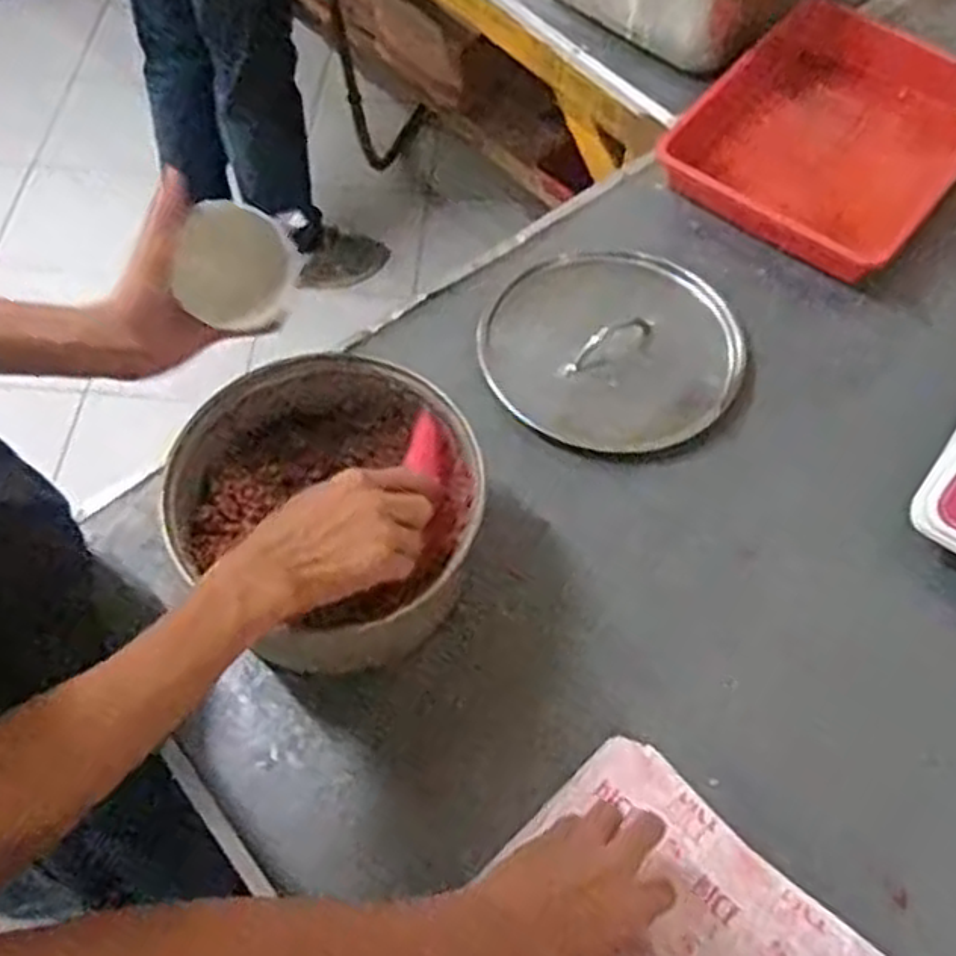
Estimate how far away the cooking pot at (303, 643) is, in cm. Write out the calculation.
Edge pixels: (159, 508), (485, 508)
Physical span ~ 25.6 cm
Span in the image = 485 - 159 = 326 px
Focal length ~ 970 px
Depth = focal length * physical span / span in the image = 970 * 25.6 / 326 = 76.2 cm
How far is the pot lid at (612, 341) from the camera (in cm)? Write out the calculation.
Edge pixels: (477, 353), (748, 353)
Physical span ~ 26.0 cm
Span in the image = 748 - 477 = 271 px
Depth = focal length * physical span / span in the image = 970 * 26.0 / 271 = 93.1 cm
